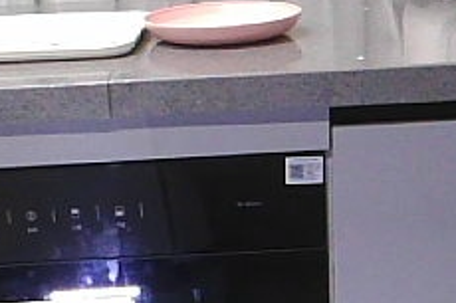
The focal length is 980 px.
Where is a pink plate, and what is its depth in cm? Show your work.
Pixel: (264, 22)
Endpoints: (147, 22), (296, 22)
Size in the image = 296 - 147 = 149 px
Actual size: about 19.5 cm
Depth = focal length * actual size / size in the image = 980 * 19.5 / 149 = 128.3 cm
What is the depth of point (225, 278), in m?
1.074
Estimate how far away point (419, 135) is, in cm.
101.4
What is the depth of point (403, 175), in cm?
102.8
